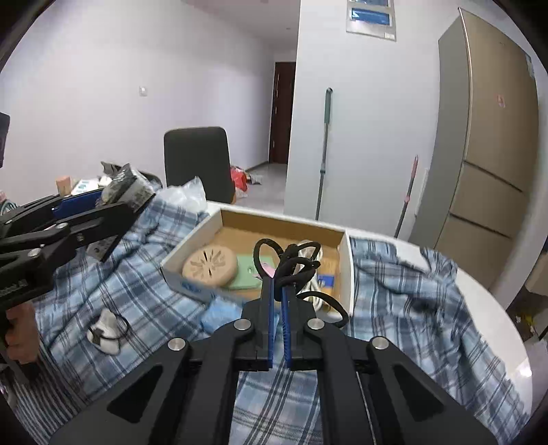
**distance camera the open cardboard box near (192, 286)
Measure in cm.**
Roughly 23.4 centimetres.

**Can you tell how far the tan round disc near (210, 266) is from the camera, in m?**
Roughly 0.276 metres.

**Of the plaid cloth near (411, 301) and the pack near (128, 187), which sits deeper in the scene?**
The plaid cloth.

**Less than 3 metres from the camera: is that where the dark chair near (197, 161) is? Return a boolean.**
True

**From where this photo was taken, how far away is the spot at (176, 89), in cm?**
Roughly 159.8 centimetres.

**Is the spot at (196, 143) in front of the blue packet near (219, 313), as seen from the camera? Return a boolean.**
False

